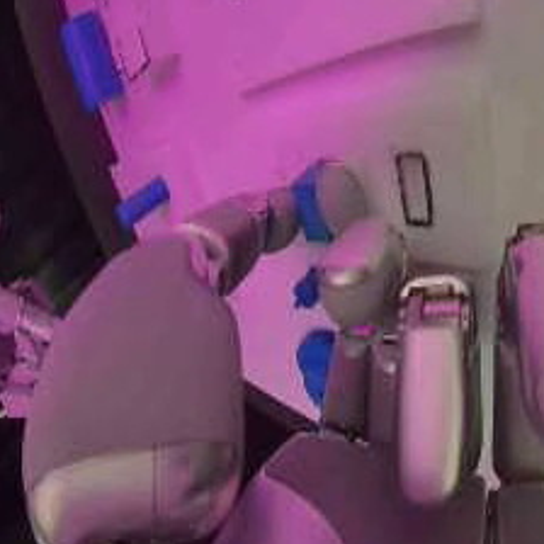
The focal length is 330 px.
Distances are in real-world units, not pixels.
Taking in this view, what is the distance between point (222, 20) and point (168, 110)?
0.257 ft

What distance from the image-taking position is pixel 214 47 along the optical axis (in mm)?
141

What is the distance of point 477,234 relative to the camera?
9.9 centimetres

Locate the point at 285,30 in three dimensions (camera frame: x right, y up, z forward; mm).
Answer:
(4, 72, 111)

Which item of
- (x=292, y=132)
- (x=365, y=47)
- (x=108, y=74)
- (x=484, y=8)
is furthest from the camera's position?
(x=108, y=74)

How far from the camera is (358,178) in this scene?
4.79 inches

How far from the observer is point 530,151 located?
77 mm

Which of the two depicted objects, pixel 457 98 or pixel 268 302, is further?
pixel 268 302

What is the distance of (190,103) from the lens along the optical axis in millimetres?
176

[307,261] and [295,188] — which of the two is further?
[307,261]

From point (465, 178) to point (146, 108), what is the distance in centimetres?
20.5

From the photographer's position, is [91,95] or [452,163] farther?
[91,95]

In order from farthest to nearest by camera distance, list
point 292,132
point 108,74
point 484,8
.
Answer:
point 108,74
point 292,132
point 484,8

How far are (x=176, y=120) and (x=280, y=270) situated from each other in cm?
9.9

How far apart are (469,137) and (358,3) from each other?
0.159 ft

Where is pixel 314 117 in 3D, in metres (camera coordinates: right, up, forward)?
(0.016, 0.048, 0.125)

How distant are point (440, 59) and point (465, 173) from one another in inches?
1.19

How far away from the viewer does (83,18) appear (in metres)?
0.195

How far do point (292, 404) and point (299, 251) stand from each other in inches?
6.63

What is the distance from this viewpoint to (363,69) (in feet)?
0.334

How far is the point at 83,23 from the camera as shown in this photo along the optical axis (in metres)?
0.196

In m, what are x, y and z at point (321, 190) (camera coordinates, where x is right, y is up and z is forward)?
(0.018, 0.024, 0.118)

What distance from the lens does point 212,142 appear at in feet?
0.587
